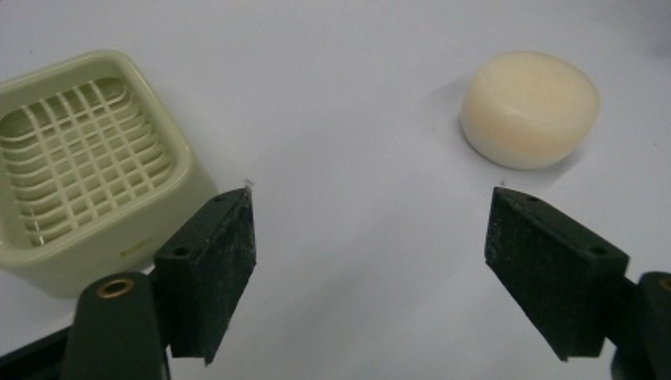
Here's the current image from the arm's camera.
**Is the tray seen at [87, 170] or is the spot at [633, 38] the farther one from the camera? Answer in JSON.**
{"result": "spot at [633, 38]"}

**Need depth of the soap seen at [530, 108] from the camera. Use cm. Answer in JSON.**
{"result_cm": 17}

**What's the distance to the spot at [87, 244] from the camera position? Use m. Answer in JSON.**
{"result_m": 0.13}

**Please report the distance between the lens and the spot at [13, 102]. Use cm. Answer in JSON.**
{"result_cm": 18}

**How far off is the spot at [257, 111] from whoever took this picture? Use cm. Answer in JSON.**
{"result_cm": 21}

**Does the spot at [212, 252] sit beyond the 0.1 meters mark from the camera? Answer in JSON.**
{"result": false}

